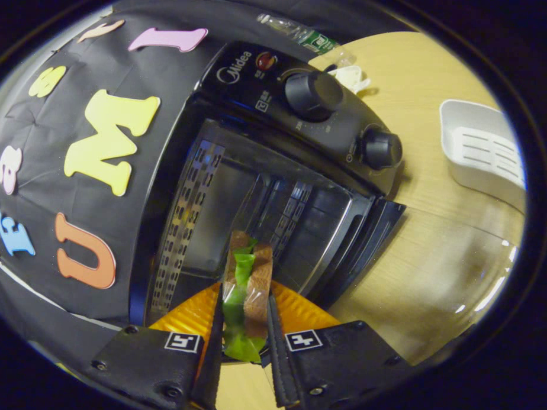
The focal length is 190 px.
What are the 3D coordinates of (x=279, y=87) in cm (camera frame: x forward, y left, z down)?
(8.6, -0.7, -7.1)

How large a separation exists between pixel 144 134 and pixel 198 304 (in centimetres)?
55.9

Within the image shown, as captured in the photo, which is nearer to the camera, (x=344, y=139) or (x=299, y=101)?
(x=299, y=101)

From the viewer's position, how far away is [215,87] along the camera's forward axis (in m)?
0.07

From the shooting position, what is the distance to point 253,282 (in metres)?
0.12

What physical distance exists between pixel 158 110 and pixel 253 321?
23.90 inches

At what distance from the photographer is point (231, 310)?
0.10m

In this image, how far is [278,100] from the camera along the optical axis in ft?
0.29

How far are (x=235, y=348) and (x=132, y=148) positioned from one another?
594mm

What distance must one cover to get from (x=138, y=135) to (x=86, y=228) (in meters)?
0.40

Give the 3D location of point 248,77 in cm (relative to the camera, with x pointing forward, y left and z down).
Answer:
(7.7, 0.9, -7.4)

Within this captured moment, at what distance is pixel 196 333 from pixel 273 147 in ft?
0.40

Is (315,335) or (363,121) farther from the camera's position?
(363,121)

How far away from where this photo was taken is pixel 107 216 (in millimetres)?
440

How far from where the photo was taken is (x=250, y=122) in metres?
0.09

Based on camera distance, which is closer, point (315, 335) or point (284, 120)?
point (315, 335)

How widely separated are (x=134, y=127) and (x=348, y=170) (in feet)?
1.92

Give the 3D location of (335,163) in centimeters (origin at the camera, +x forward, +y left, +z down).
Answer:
(12.7, -4.4, -3.2)

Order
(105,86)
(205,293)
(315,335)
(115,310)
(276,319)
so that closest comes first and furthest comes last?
(315,335) → (276,319) → (205,293) → (105,86) → (115,310)

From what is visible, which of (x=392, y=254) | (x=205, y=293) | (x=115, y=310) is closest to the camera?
(x=205, y=293)

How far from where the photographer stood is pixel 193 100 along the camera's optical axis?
75mm

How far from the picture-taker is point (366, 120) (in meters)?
0.12

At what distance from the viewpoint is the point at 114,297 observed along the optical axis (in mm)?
496
